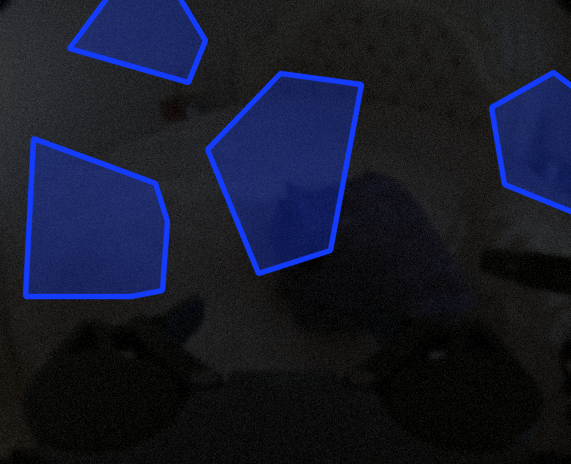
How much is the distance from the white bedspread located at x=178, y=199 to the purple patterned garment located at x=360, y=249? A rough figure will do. ~14 inches
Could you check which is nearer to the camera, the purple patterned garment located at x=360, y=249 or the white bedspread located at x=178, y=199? the purple patterned garment
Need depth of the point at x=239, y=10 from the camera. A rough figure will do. ~44 inches
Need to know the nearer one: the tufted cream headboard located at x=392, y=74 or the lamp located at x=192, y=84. the tufted cream headboard
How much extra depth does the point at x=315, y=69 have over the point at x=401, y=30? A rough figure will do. ~11 inches
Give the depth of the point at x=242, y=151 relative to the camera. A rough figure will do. ~28 inches
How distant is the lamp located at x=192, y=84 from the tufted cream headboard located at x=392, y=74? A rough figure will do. ~46 inches
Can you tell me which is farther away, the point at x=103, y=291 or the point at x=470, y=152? the point at x=470, y=152
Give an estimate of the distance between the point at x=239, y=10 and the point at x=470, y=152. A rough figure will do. ~57 inches
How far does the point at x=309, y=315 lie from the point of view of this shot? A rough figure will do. ~10 inches
